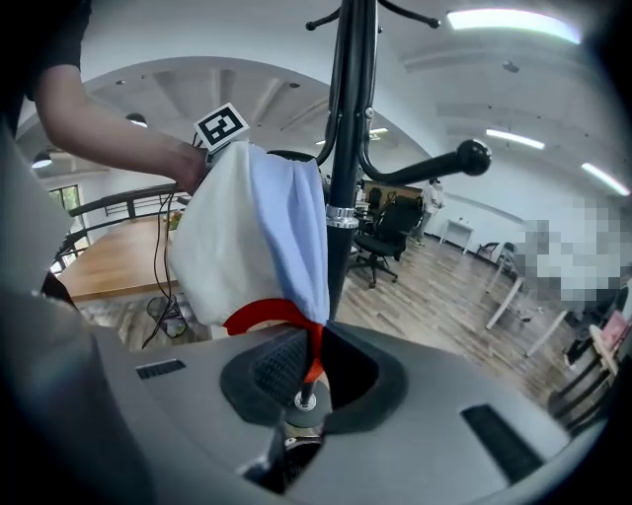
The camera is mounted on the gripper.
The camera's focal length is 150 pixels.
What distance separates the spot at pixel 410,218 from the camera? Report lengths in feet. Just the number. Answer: 5.5
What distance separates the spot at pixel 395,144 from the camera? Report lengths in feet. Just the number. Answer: 13.9
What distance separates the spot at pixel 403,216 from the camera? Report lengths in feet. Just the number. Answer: 5.7
